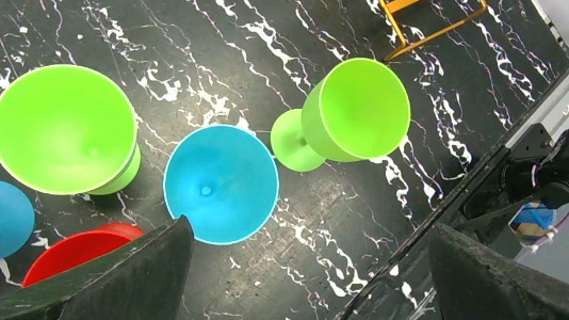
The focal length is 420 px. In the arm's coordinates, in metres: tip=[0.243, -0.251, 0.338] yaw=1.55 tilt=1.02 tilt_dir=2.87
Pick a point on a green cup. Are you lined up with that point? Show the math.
Green cup: pixel (355, 116)
Where the gripper would land if lowered straight down: (214, 221)
Error right in the picture ≈ 0.130 m
Error up in the picture ≈ 0.101 m
Picture right, in the arm's axes = (cos(yaw), sin(yaw)) = (cos(1.55), sin(1.55)) = (0.021, 1.000)
Picture up, in the arm's axes = (-sin(yaw), cos(yaw)) = (-1.000, 0.021)
Move = error right × picture right + error up × picture up = 0.130 × (0.021, 1.000) + 0.101 × (-1.000, 0.021) = (-0.098, 0.132) m
Goal = tip + move = (0.243, -0.251) + (-0.098, 0.132) = (0.145, -0.119) m
Length of the move = √((-0.098)² + 0.132²) = 0.164 m
Lined up (within 0.02 m)? 0.164 ≥ 0.02, so no
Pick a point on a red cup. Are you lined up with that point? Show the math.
Red cup: pixel (80, 248)
Where the gripper would land if lowered straight down: (214, 221)
Error right in the picture ≈ -0.094 m
Error up in the picture ≈ -0.017 m
Picture right, in the arm's axes = (cos(yaw), sin(yaw)) = (cos(1.55), sin(1.55)) = (0.021, 1.000)
Picture up, in the arm's axes = (-sin(yaw), cos(yaw)) = (-1.000, 0.021)
Move = error right × picture right + error up × picture up = -0.094 × (0.021, 1.000) + (-0.017) × (-1.000, 0.021) = (0.015, -0.094) m
Goal = tip + move = (0.243, -0.251) + (0.015, -0.094) = (0.258, -0.345) m
Length of the move = √(0.015² + (-0.094)²) = 0.095 m
Lined up (within 0.02 m)? 0.095 ≥ 0.02, so no
